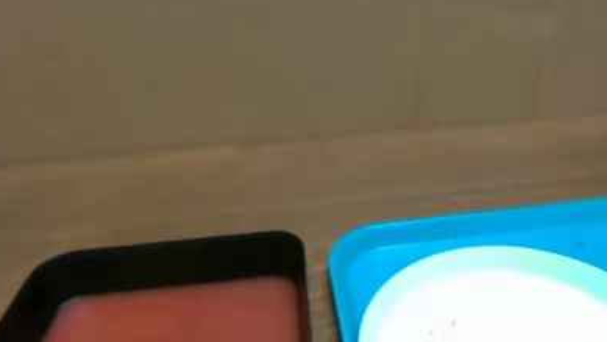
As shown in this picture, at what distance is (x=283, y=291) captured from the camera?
1.194 feet

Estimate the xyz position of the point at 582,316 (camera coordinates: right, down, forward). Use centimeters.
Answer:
(18.0, 9.3, 30.9)

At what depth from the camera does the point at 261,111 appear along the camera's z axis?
1.993ft

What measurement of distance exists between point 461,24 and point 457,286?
1.128 ft

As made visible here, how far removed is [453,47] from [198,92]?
0.297 meters

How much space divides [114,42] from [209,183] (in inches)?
7.42

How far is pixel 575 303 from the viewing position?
0.317 m

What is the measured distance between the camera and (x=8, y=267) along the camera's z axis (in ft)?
1.413

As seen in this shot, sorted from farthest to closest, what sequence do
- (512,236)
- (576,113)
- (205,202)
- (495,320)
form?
(576,113), (205,202), (512,236), (495,320)

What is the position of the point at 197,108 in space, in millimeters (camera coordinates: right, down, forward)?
(-122, -72, 604)

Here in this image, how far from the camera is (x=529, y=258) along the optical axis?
0.344 m

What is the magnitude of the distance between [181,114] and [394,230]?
1.031 feet

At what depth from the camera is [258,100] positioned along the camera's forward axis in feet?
1.975

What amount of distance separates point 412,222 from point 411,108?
23.9 centimetres

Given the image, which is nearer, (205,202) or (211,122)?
(205,202)

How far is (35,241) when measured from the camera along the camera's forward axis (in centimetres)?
46.2

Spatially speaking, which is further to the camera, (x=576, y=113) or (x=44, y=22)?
(x=576, y=113)

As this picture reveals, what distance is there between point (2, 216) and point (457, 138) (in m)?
0.488

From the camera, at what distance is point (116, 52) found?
0.575 metres

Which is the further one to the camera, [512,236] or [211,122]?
[211,122]

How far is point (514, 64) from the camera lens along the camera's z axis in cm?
59.3

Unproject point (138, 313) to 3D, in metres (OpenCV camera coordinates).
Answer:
(-0.115, 0.100, 0.357)

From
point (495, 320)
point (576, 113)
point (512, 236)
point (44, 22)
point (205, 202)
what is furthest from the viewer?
point (576, 113)
